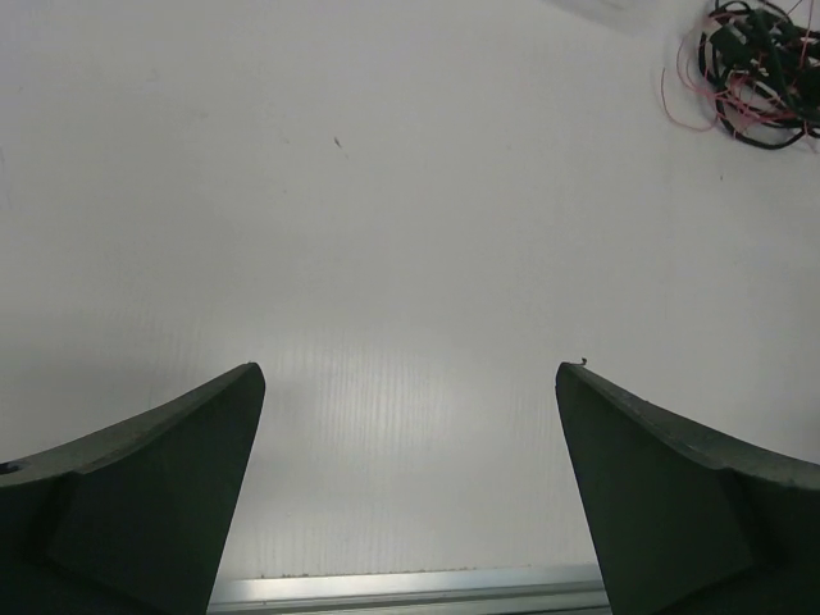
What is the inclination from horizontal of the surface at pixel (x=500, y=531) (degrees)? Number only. 0
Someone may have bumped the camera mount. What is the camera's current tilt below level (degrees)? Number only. 67
